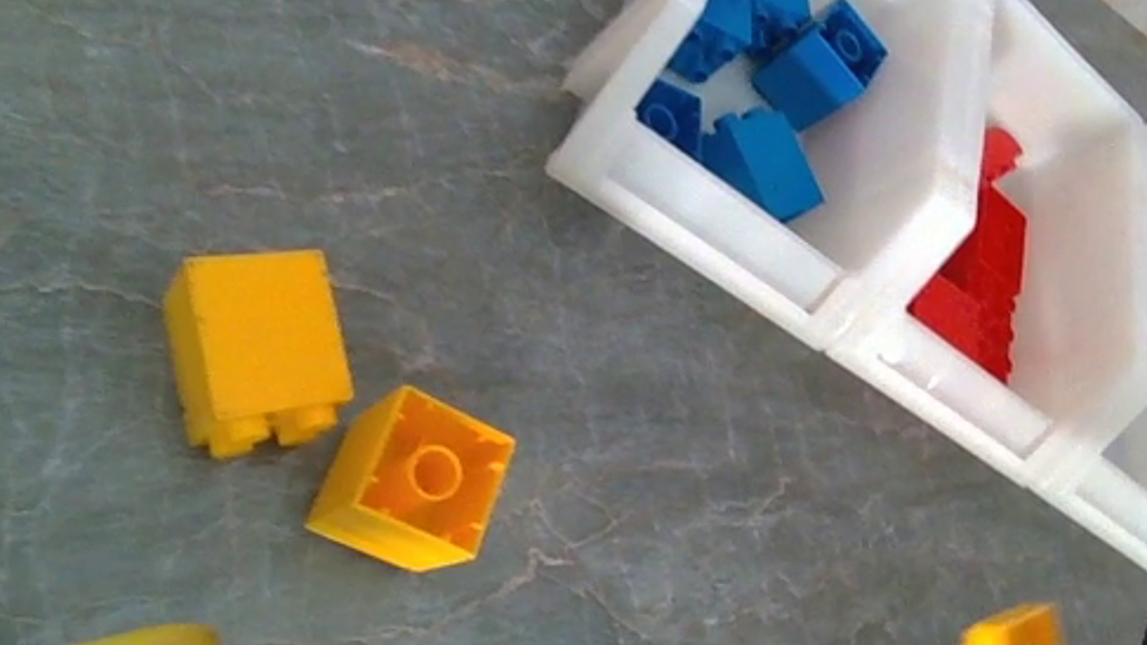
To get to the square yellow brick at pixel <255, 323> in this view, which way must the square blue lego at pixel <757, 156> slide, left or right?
Left.
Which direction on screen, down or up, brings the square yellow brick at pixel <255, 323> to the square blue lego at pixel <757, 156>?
Up.
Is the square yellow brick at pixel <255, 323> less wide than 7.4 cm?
Yes.
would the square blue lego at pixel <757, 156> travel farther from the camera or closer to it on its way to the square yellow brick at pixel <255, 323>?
Closer.
